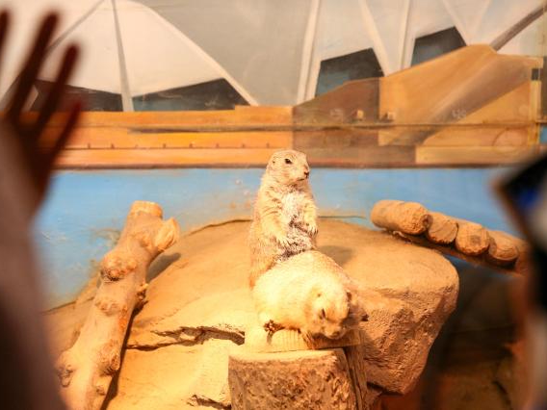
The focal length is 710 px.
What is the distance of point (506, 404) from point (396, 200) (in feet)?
7.61

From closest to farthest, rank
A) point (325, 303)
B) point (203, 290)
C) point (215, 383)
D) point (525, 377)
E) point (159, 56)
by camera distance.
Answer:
point (525, 377), point (325, 303), point (215, 383), point (203, 290), point (159, 56)

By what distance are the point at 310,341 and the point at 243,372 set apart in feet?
1.26

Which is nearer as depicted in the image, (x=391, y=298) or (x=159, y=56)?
(x=391, y=298)

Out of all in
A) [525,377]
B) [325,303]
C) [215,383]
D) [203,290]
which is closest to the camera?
[525,377]

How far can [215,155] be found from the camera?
21.0 ft

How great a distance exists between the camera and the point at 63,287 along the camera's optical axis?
604cm

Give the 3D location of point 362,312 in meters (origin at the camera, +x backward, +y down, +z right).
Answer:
(-3.54, 0.54, 0.45)

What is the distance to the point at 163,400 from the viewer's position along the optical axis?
4.75m

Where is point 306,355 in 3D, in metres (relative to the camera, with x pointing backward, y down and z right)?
(-3.45, 0.74, 0.16)

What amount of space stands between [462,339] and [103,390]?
7.69 ft

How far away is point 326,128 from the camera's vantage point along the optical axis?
6463mm

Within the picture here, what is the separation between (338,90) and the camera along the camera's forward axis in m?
6.46

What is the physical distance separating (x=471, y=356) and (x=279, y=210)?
158cm

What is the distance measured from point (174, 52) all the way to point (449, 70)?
2.51 meters

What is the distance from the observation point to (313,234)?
4569mm

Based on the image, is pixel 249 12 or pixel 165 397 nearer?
pixel 165 397

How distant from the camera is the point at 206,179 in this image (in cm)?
641

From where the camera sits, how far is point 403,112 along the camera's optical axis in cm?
647

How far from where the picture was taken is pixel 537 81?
6.43m

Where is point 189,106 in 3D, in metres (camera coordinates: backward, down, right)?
(-6.41, -0.90, -0.76)

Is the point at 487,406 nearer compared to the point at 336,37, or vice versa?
the point at 487,406

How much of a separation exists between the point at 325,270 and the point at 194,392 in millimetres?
1436
